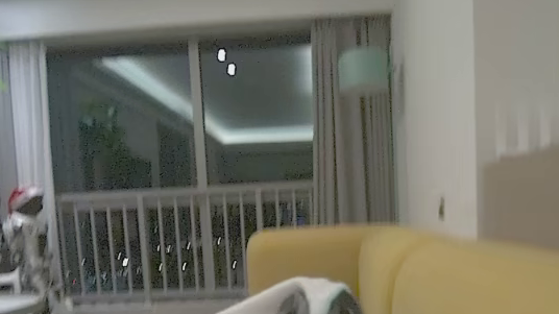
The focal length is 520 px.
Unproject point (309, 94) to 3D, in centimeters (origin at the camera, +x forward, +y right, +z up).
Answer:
(327.2, 19.7, 37.9)

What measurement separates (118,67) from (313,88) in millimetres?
1274

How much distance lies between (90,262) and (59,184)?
0.54 metres

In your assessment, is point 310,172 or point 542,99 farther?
point 310,172

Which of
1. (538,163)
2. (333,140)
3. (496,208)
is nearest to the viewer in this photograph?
(538,163)

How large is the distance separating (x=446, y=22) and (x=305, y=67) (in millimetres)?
1505

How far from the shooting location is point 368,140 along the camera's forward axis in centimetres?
305.9

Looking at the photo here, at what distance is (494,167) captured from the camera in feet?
4.41

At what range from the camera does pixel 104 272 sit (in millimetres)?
3393

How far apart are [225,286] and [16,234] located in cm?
128.4

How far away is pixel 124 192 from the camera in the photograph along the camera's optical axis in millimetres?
3406

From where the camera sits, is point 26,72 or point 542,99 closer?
point 542,99

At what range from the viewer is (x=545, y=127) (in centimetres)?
143.7

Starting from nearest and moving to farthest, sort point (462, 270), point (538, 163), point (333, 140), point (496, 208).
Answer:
point (462, 270)
point (538, 163)
point (496, 208)
point (333, 140)

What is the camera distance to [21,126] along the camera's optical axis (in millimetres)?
3311

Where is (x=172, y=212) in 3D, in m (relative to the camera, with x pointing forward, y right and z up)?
(3.362, -0.672, -0.359)

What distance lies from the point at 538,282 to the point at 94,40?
126.30 inches

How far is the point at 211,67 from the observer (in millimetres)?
3388

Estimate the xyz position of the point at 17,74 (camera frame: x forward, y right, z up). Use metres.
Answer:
(3.335, -1.588, 0.494)

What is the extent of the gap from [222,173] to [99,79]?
997 millimetres

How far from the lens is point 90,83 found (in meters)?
3.48

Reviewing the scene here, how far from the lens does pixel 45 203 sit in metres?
3.38

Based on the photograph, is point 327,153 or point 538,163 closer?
point 538,163
